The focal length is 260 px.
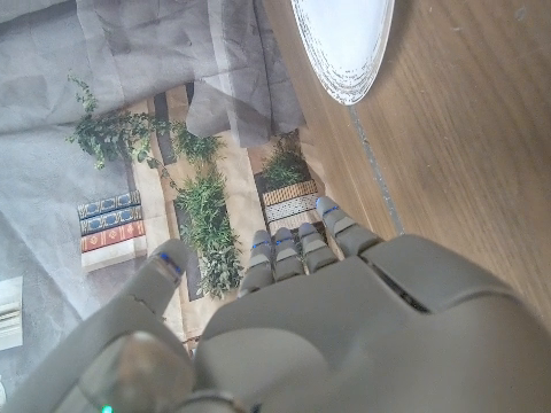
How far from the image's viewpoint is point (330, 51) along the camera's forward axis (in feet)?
1.002

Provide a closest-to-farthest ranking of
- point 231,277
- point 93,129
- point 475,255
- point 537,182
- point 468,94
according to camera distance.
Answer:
point 537,182 < point 468,94 < point 475,255 < point 231,277 < point 93,129

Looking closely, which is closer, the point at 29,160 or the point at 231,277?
the point at 231,277

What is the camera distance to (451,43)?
0.145 m

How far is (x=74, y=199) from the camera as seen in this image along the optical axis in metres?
0.584

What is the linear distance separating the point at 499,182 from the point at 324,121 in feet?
1.075

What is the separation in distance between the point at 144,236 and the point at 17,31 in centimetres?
58.9

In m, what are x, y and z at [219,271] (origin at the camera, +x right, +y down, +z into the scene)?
(-0.116, 0.125, 0.536)

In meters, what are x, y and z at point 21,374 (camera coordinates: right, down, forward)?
(-0.505, 0.308, 0.515)

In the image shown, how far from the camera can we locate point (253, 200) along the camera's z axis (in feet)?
1.843

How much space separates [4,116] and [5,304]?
0.410 metres

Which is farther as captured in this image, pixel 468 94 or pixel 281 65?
pixel 281 65

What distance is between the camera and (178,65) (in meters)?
0.644

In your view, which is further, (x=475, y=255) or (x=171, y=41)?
(x=171, y=41)

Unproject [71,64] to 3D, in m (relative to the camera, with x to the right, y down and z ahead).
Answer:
(-0.506, -0.323, 0.656)

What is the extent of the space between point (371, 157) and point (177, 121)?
1.524ft

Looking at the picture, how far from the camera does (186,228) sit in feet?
1.841

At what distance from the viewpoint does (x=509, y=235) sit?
0.485ft

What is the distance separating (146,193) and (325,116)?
16.16 inches

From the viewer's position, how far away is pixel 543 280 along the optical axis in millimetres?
136

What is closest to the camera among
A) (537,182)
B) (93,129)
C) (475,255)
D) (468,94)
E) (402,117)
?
(537,182)

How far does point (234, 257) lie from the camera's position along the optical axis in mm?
541

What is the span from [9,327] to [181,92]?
58.9cm
